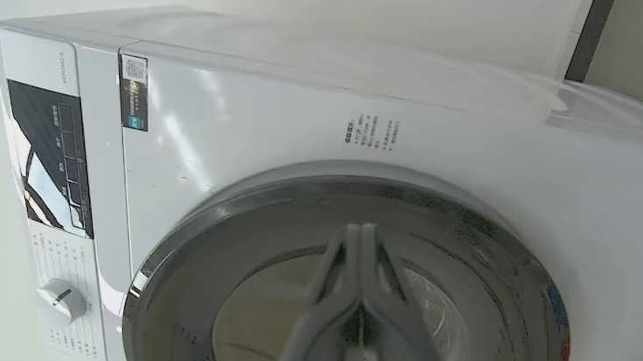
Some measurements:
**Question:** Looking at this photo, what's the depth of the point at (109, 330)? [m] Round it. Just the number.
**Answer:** 0.53

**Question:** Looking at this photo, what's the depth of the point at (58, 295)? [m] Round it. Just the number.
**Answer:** 0.51

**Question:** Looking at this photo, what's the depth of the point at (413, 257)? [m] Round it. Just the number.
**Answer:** 0.41

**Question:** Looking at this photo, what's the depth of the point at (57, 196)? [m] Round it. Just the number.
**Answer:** 0.47

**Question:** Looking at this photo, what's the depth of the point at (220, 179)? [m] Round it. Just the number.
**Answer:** 0.43

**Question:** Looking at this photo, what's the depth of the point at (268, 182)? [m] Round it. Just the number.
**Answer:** 0.38

